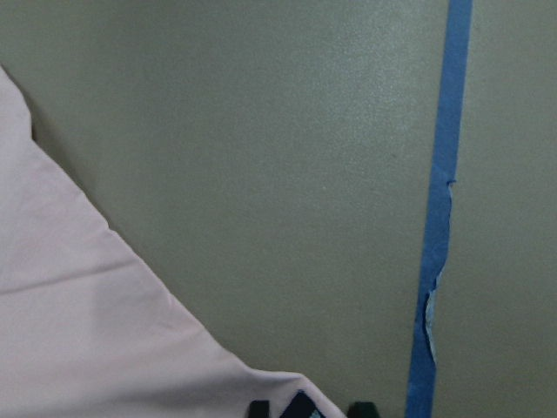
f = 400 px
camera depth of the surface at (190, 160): 16.5 cm
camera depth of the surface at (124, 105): 16.8 cm
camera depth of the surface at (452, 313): 15.5 cm
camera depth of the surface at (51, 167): 16.1 cm
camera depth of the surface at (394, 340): 15.4 cm
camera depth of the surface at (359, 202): 16.2 cm
